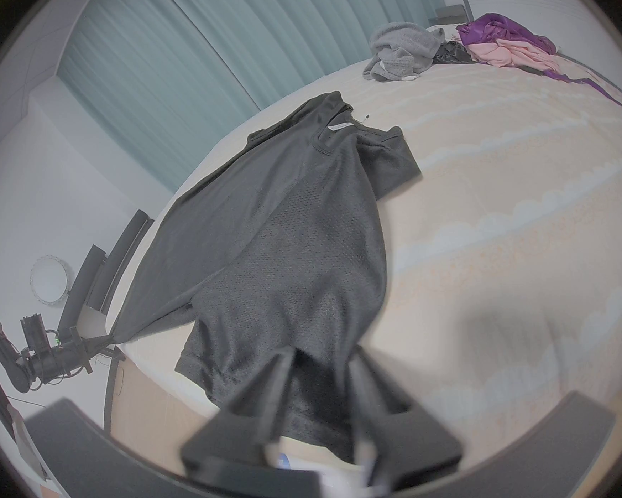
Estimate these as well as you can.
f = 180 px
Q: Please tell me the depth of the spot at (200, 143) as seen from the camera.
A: 1579 millimetres
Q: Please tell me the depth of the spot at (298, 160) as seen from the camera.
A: 222 millimetres
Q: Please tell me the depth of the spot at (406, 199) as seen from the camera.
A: 116 millimetres
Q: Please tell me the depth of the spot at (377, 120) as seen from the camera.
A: 198 millimetres
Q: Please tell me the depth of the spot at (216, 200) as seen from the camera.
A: 310 millimetres
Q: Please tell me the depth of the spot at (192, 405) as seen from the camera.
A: 111 millimetres
